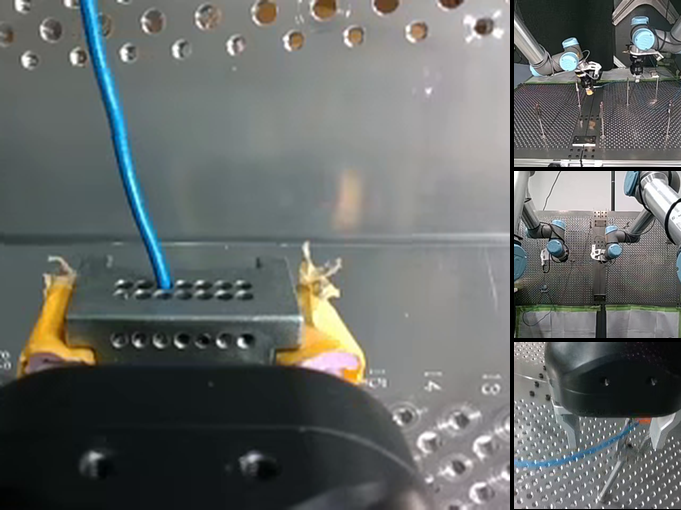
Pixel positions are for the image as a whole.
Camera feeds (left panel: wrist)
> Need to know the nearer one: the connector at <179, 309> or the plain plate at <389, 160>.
the connector
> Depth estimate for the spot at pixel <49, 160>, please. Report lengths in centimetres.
25 centimetres
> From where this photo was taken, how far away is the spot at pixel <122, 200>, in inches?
10 inches
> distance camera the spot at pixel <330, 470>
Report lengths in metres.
0.07 metres
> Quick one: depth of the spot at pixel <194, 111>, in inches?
9 inches
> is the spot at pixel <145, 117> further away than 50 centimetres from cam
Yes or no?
no
